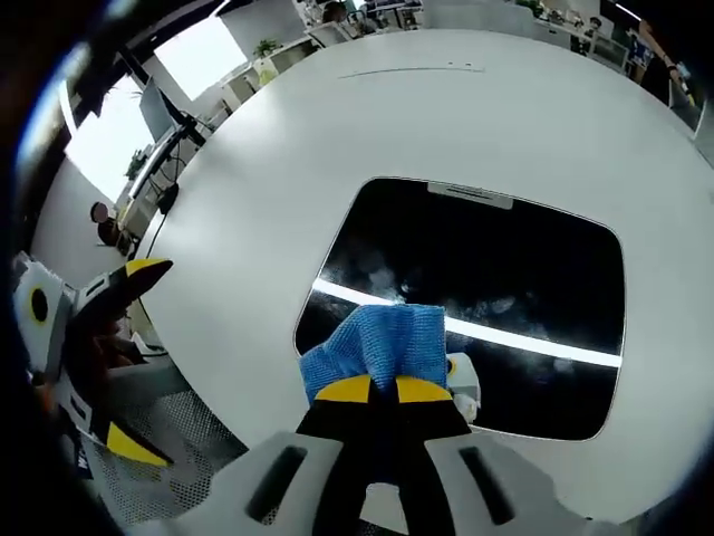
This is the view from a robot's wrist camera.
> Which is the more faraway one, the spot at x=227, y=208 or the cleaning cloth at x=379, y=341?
Probably the spot at x=227, y=208.
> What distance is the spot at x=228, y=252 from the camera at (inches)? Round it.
Approximately 9 inches.
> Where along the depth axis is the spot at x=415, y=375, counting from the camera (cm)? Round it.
I'd say 11 centimeters.
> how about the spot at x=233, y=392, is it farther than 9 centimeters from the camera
Yes
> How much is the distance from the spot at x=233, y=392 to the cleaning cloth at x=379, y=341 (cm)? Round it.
Best guess: 15 centimeters.
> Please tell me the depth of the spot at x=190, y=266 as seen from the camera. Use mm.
Looks like 249 millimeters.
